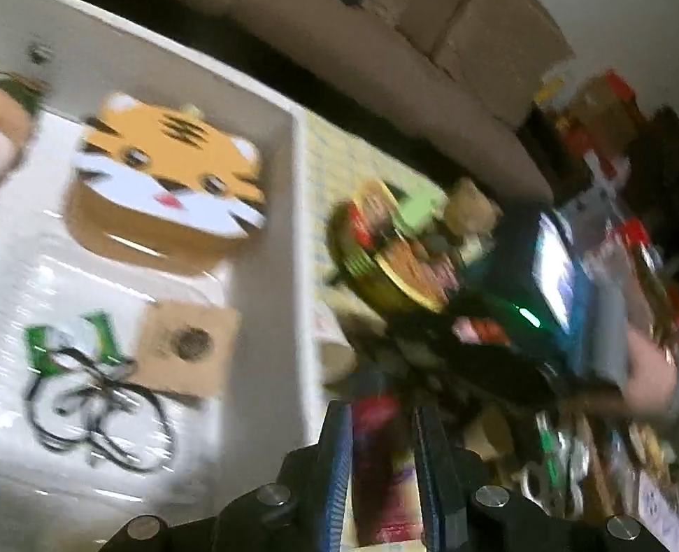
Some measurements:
Which is nearer to the camera, would you say: point x=336, y=466 or point x=617, y=394? Reply in plain English.
Answer: I'd say point x=336, y=466.
Need depth of point x=265, y=153 from the camera. Report lengths in millimetres. Roughly is fine. Reply in plain English.
Answer: Close to 344 mm.
Based on this photo, what's the distance between point x=625, y=261 and point x=265, y=153? Report lengths in millimetres. Roughly is fine. Reply in plain English.
Answer: About 590 mm.
the depth at point x=654, y=328? Report lengths in millimetres. Roughly is fine. Reply in plain English.
Answer: It's roughly 480 mm from the lens.
For this photo, is point x=310, y=332 or point x=625, y=261 closer to the camera? Reply in plain English.
Answer: point x=310, y=332
